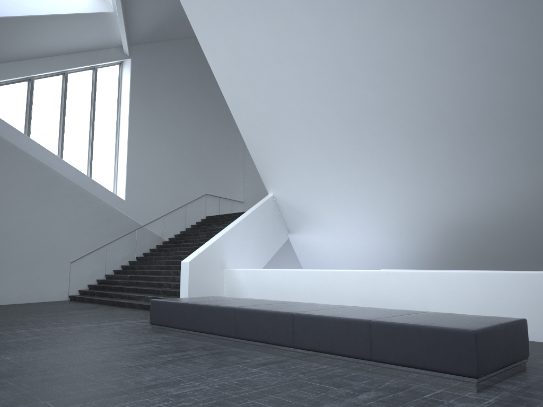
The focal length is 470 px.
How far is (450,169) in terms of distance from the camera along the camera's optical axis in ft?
34.3

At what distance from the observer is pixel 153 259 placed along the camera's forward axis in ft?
58.6

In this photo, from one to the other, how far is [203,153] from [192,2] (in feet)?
38.7

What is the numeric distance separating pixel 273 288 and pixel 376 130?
454cm

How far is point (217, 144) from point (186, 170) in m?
2.96

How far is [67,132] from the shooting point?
17032mm

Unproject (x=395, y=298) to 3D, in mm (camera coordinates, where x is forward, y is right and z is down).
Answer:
(9166, 2413, 1845)

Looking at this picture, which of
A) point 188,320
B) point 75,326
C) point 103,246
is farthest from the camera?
point 103,246

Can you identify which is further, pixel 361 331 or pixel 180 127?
pixel 180 127

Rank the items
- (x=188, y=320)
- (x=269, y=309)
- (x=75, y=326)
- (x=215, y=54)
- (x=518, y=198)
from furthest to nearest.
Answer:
(x=215, y=54), (x=518, y=198), (x=75, y=326), (x=188, y=320), (x=269, y=309)

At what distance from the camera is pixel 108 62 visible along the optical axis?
18431 millimetres

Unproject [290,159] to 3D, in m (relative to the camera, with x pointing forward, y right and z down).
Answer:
(14.30, 0.59, -1.35)

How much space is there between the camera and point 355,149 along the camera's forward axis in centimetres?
1200

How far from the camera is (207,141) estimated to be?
76.9 feet

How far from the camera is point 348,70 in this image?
399 inches

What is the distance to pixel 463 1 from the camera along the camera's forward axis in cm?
752

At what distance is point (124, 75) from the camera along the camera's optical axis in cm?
1929

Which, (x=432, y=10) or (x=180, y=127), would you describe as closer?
(x=432, y=10)

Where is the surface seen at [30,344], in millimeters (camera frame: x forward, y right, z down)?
(6994, -3584, 2094)

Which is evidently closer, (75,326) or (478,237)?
(75,326)

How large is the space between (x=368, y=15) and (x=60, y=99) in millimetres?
12391

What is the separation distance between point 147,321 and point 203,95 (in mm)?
15648

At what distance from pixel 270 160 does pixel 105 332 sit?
327 inches
